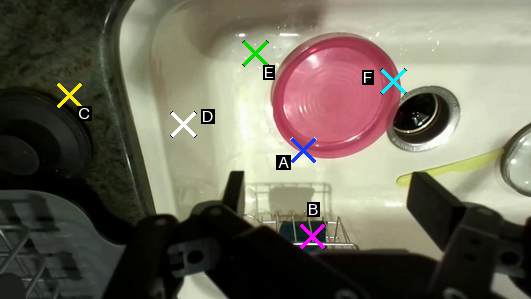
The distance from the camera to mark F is 0.432 meters.
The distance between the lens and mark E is 0.426 meters.
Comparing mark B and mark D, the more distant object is mark B.
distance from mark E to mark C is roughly 0.254 meters
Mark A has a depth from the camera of 0.488 meters.
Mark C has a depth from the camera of 0.232 meters.
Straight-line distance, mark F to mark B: 0.246 meters.
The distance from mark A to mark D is 0.212 meters.
